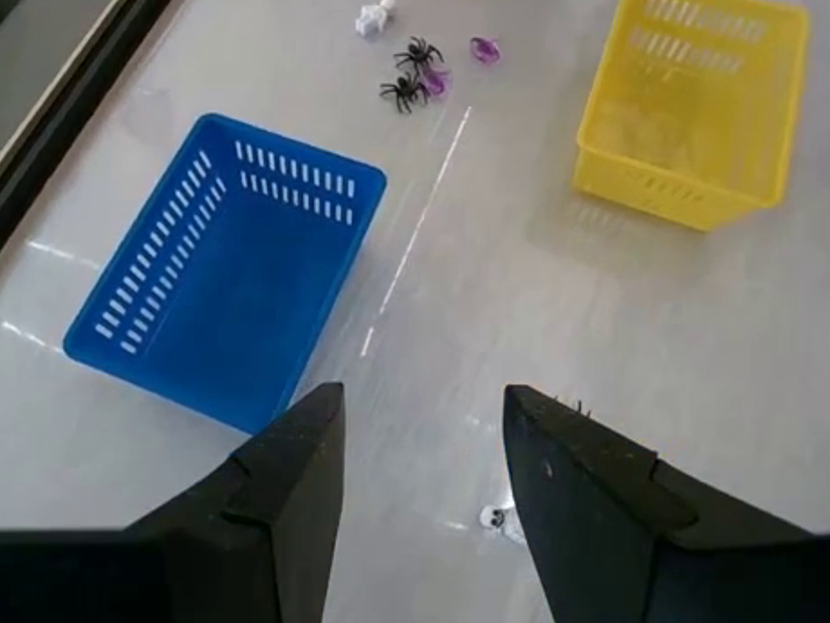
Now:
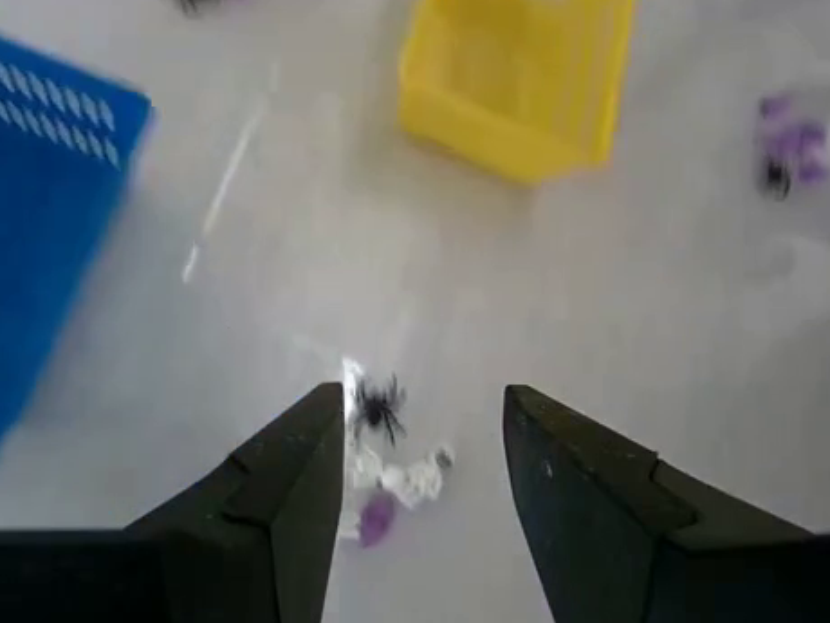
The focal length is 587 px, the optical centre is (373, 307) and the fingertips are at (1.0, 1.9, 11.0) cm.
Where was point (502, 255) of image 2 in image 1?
[679, 295]
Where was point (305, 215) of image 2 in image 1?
[496, 262]
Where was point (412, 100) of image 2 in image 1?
[588, 164]
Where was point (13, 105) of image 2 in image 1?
[285, 187]
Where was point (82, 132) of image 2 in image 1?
[330, 202]
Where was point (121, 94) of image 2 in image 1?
[368, 173]
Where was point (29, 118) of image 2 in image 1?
[294, 194]
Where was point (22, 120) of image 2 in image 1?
[288, 196]
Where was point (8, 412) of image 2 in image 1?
[268, 407]
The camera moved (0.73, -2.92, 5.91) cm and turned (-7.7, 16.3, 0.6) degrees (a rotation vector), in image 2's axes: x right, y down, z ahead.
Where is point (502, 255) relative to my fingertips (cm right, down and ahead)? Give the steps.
Same point in image 1: (679, 295)
Lens distortion: small
Without the rotation = (679, 295) rotated by (7.7, -16.3, -0.6) degrees = (491, 218)
Disparity in y = 218 - 255 = -37 px
Pixels from centre = 218 - 307 = -89 px
Depth = (focal length × move down - pixels from centre × move ahead) / disparity = (587 × (-2.92) - (-89) × 5.91) / (-37) = (-1714.04 - (-525.99)) / (-37) = -1188.05 / (-37) = 32.1 cm
Right of the camera = (x - centre x) × depth / focal length = (502 - 373) × 32.1 / 587 = 7.1 cm
Down from the camera = (y - centre y) × depth / focal length = (255 - 307) × 32.1 / 587 = -2.8 cm
From the fingertips = (right, down, depth) - fingertips = (7.1, -2.8, 32.1) - (1.0, 1.9, 11.0) = (6.1, -4.7, 21.1) cm
Between the fingers? no
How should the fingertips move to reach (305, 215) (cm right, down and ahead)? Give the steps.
Same point in image 1: (496, 262)
Lens distortion: small
Without the rotation = (496, 262) rotated by (7.7, -16.3, -0.6) degrees = (327, 182)
Disparity in y = 182 - 215 = -33 px
Pixels from centre = 182 - 307 = -125 px
Depth = (focal length × move down - pixels from centre × move ahead) / disparity = (587 × (-2.92) - (-125) × 5.91) / (-33) = (-1714.04 - (-738.75)) / (-33) = -975.29 / (-33) = 29.6 cm
Right of the camera = (x - centre x) × depth / focal length = (305 - 373) × 29.6 / 587 = -3.4 cm
Down from the camera = (y - centre y) × depth / focal length = (215 - 307) × 29.6 / 587 = -4.6 cm
From the fingertips = (right, down, depth) - fingertips = (-3.4, -4.6, 29.6) - (1.0, 1.9, 11.0) = (-4.4, -6.5, 18.6) cm
Between the fingers? no
